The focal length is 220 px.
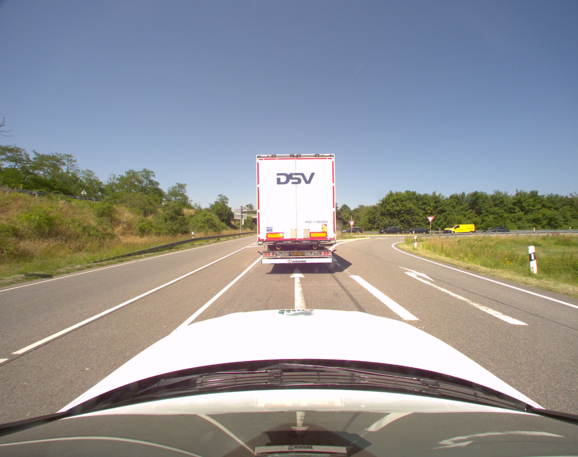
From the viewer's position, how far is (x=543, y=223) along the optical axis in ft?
161

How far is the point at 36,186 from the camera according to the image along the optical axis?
26246 mm

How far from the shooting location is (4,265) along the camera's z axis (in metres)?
9.49

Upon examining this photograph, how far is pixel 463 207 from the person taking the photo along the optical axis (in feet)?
174

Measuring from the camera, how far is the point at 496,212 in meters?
49.9

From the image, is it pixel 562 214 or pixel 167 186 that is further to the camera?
pixel 167 186

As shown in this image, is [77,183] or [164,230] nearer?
[164,230]

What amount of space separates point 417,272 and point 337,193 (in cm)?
378

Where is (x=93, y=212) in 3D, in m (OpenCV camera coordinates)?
(-18.14, -1.33, 19.64)

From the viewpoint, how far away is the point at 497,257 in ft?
31.8

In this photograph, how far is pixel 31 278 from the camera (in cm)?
696

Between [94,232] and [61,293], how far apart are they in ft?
42.6

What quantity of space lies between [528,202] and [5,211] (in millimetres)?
81084

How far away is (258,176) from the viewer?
7.10m

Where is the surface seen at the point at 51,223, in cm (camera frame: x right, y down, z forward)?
(-1440, -25, 1291)

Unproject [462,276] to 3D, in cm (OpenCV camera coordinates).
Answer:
(539, 153, 688)

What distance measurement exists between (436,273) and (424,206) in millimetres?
51938

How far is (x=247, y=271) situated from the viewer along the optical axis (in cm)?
780

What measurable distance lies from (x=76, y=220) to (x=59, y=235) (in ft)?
4.17

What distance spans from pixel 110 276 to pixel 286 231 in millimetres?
6258

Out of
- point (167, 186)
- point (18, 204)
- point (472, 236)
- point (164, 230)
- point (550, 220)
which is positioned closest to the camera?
point (18, 204)

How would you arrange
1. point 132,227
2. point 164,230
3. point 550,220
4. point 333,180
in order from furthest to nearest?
point 550,220 > point 164,230 > point 132,227 > point 333,180

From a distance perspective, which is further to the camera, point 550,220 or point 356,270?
point 550,220
